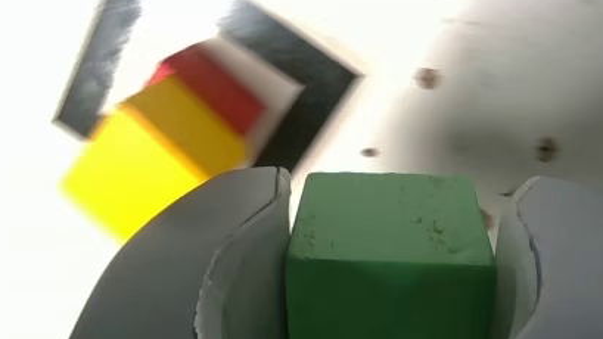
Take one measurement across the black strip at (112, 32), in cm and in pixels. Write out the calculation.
Actual size ≈ 1.6 cm
Opposite edges: (93, 24), (127, 38)
Size in the image = √((127 - 93)² + (38 - 24)²) = 37 px
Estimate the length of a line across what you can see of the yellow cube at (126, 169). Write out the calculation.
Actual size ≈ 5.6 cm
Opposite edges: (77, 202), (213, 112)
Size in the image = √((213 - 77)² + (202 - 112)²) = 163 px
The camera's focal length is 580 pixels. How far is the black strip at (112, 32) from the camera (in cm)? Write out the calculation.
Distance = focal length · actual size / size in the image = 580 · 1.6 / 37 = 25.1 cm
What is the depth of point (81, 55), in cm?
25.0
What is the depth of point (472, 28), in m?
0.216
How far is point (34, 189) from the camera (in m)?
0.287
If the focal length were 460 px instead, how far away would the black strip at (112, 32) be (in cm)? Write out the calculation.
Distance = focal length · actual size / size in the image = 460 · 1.6 / 37 = 19.9 cm
